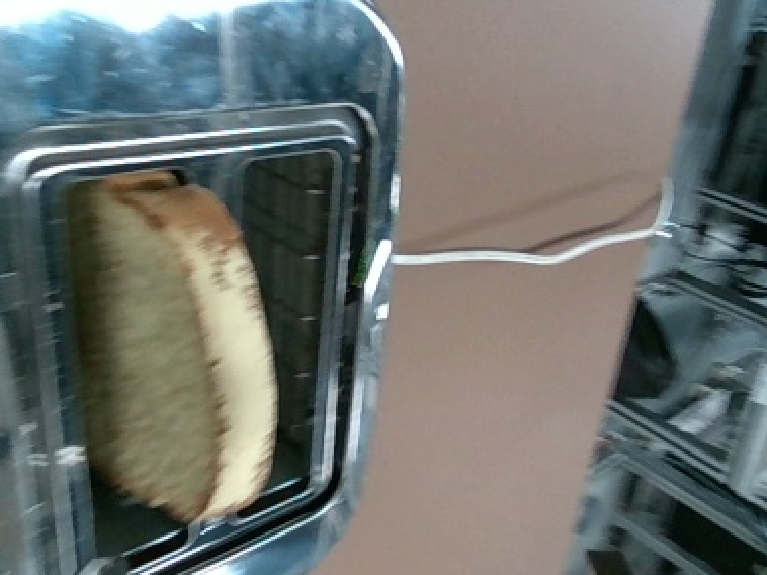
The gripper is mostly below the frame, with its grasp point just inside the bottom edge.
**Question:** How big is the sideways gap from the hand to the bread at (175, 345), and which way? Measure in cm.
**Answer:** 5.5 centimetres to the left

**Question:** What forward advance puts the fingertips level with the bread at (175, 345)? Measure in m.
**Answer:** 0.061 metres

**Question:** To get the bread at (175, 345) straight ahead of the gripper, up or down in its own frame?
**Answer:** up

